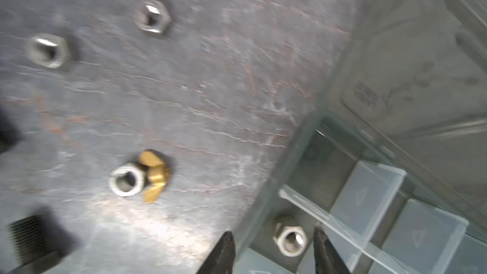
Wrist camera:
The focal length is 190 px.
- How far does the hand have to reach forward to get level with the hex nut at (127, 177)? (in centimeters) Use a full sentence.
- Projected onto the approach axis, the distance from the fingertips to the hex nut at (127, 177) comes to 7.0 cm.
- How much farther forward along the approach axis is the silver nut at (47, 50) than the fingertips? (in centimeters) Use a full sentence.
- The silver nut at (47, 50) lies ahead of the gripper tips, along the gripper axis, by 10.2 cm.
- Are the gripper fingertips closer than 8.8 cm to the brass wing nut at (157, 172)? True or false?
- False
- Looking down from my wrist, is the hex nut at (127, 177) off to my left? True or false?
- True
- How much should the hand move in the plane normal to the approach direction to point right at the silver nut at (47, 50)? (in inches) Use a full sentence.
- To line the gripper up with the silver nut at (47, 50) in its own frame, it should move 7.2 in to the left and 3.0 in up.
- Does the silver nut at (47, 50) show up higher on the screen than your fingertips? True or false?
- True.
